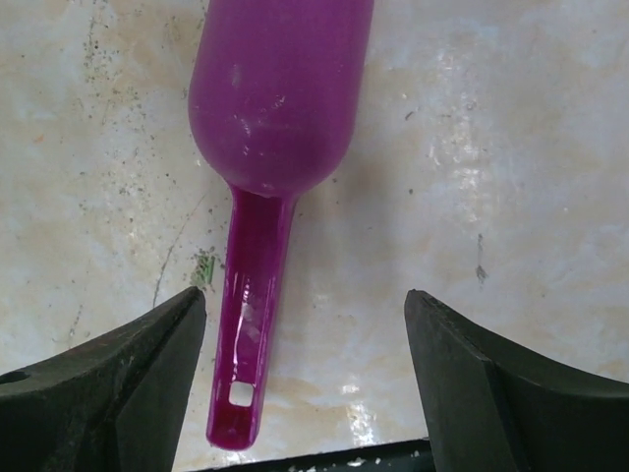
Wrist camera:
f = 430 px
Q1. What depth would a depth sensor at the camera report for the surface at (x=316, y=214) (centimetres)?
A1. Around 18.2 centimetres

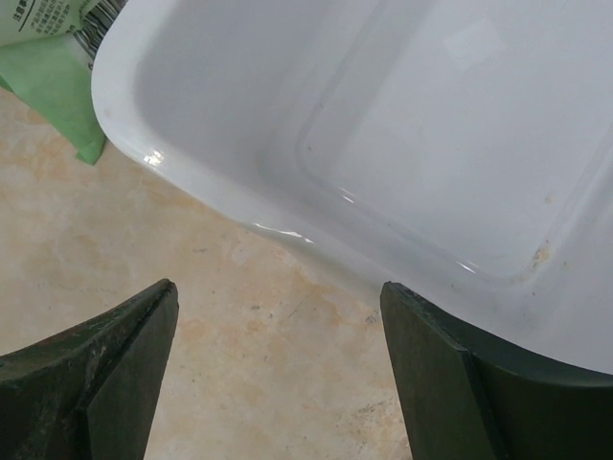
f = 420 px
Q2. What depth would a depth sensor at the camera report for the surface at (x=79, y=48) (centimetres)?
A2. Around 28.6 centimetres

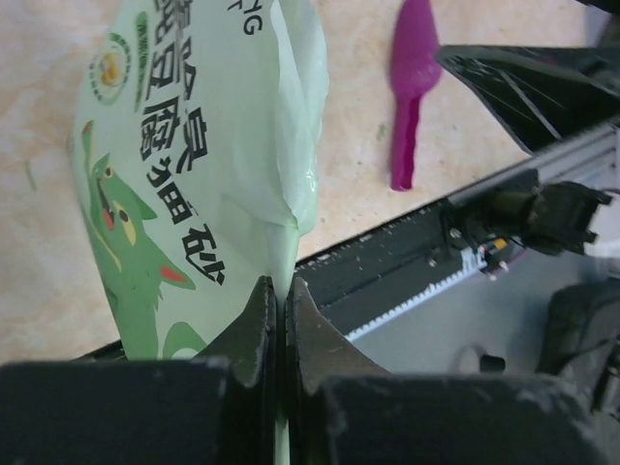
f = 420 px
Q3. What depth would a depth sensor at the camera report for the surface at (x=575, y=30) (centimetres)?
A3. Around 65.4 centimetres

